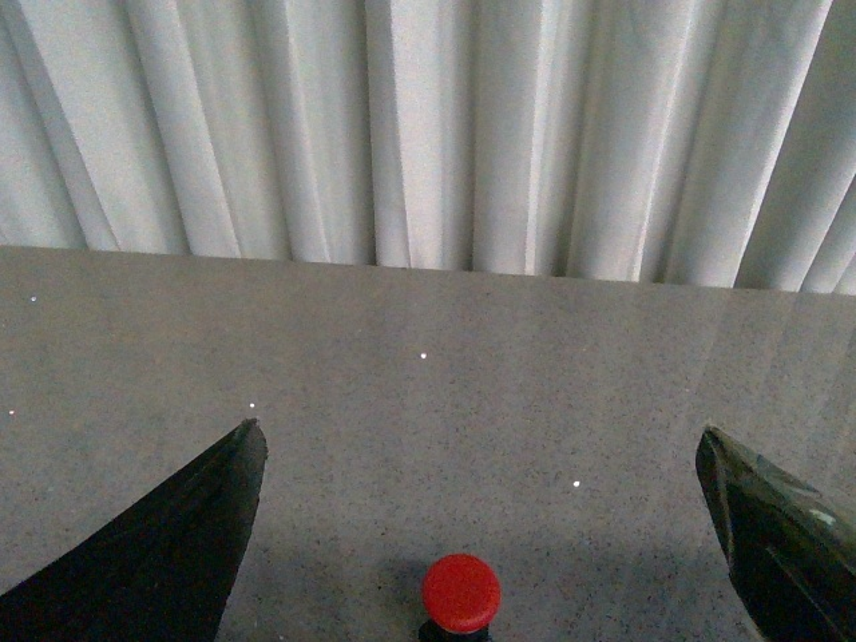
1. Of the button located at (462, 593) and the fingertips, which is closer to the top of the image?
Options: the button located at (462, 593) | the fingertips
the fingertips
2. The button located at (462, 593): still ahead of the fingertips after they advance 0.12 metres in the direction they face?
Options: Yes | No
No
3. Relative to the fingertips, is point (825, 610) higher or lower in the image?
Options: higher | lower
lower
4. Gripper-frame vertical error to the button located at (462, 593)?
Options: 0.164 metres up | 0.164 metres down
0.164 metres down
